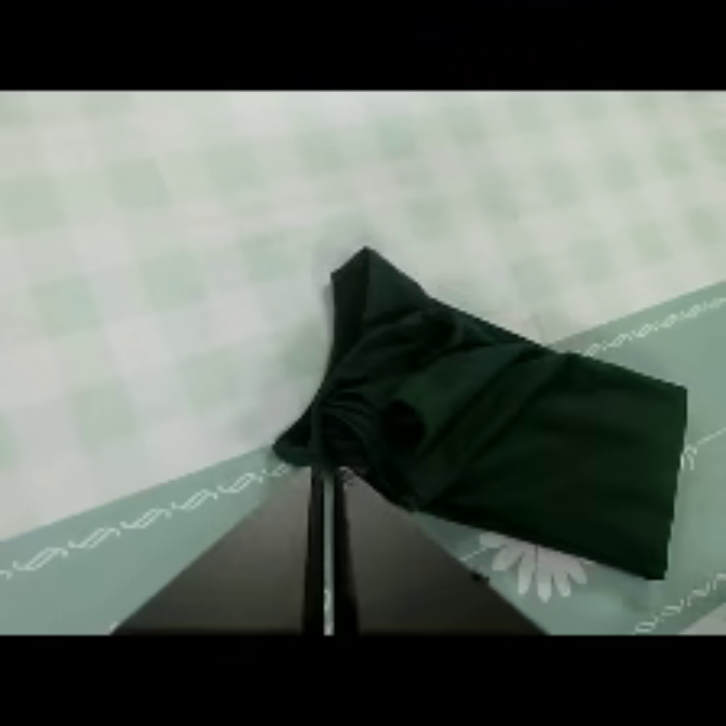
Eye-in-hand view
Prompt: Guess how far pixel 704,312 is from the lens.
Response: 72.4cm.

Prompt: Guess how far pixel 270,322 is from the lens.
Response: 57.8cm.

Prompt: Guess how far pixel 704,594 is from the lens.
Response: 62.6cm.

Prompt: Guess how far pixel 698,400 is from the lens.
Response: 69.1cm.

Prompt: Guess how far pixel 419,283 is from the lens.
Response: 63.3cm.

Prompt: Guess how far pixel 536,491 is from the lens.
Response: 58.0cm.

